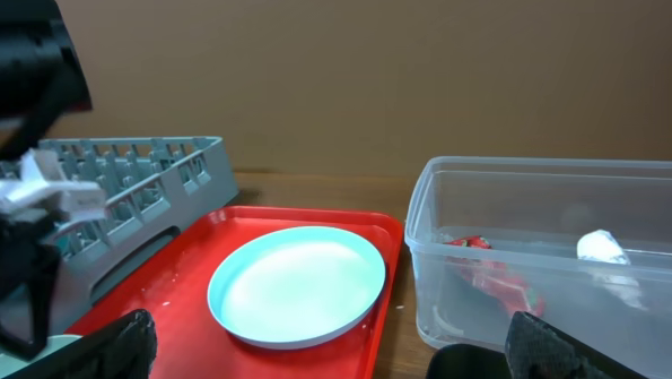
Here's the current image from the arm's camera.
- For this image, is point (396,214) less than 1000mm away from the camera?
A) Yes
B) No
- A)
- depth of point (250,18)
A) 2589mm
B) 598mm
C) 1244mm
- B)
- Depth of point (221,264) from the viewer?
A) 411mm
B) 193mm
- A)
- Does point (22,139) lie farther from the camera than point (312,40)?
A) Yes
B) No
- B)
